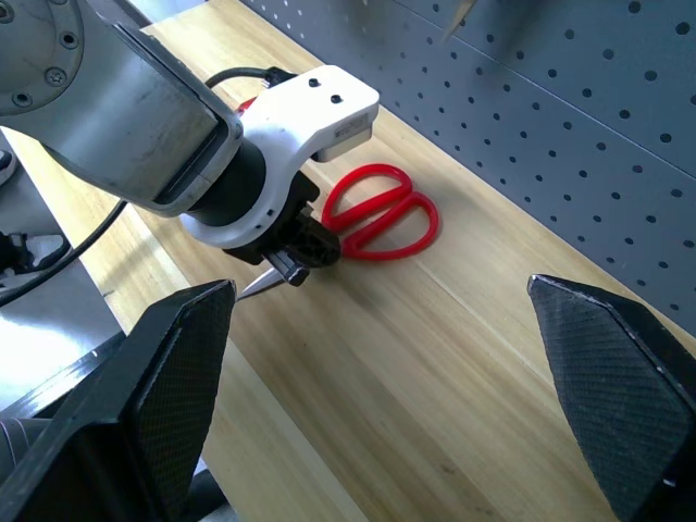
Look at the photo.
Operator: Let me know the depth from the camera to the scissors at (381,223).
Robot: Around 33.2cm
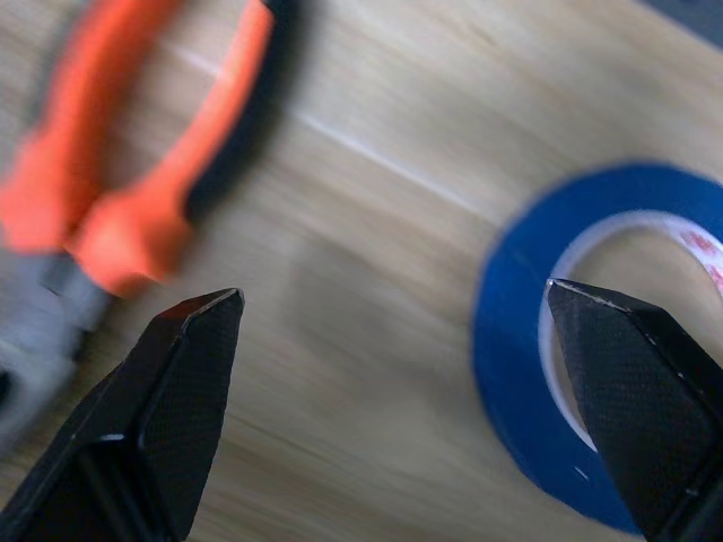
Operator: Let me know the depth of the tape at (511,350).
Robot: Around 13.5cm
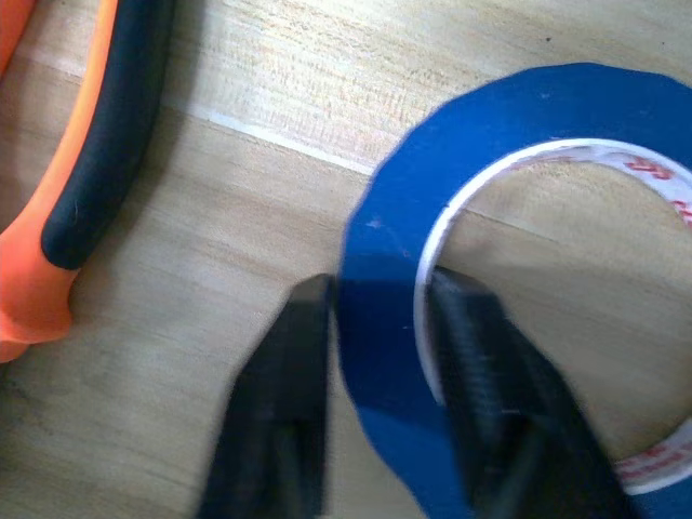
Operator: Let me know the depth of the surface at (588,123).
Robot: Around 9.5cm
